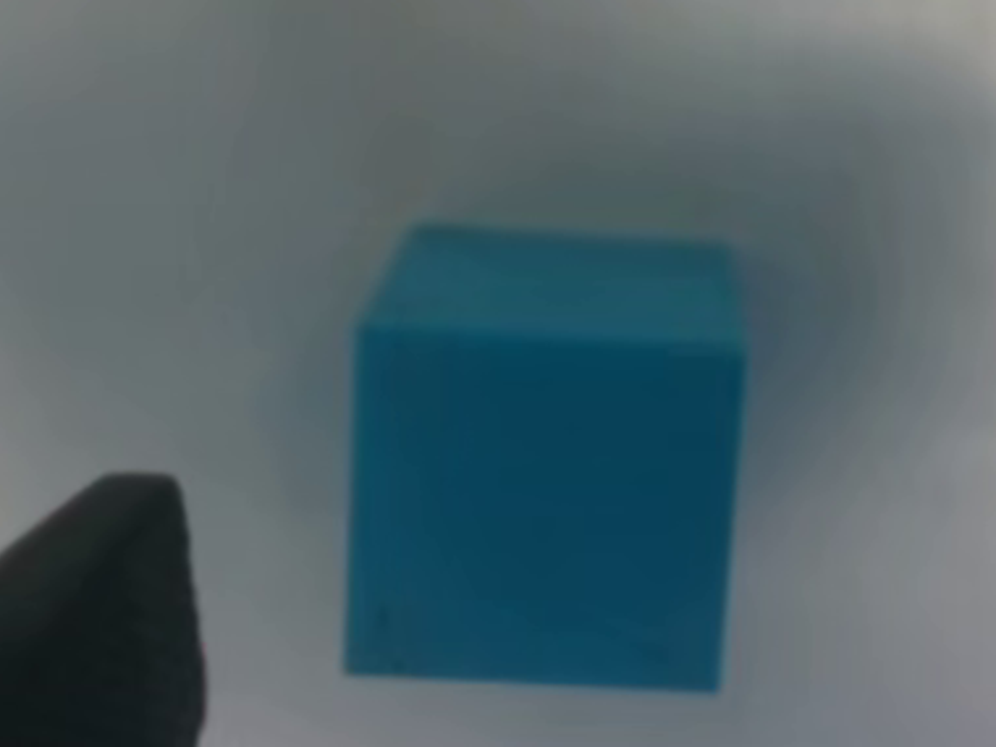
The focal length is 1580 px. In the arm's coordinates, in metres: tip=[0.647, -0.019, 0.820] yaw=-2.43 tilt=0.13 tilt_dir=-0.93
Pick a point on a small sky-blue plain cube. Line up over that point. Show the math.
Small sky-blue plain cube: at (549, 381)
Where the gripper would land: (706, 304)
Error right in the picture ≈ -0.017 m
Error up in the picture ≈ -0.005 m
Picture right, in the arm's axes = (cos(yaw), sin(yaw)) = (cos(-2.43), sin(-2.43)) = (-0.757, -0.653)
Picture up, in the arm's axes = (-sin(yaw), cos(yaw)) = (0.653, -0.757)
Move = error right × picture right + error up × picture up = -0.017 × (-0.757, -0.653) + (-0.005) × (0.653, -0.757) = (0.010, 0.015) m
Target = tip + move = (0.647, -0.019) + (0.010, 0.015) = (0.657, -0.004) m
Distance to move = √(0.010² + 0.015²) = 0.018 m
Lined up before moving (within 0.02 m)? 0.018 < 0.02, so yes
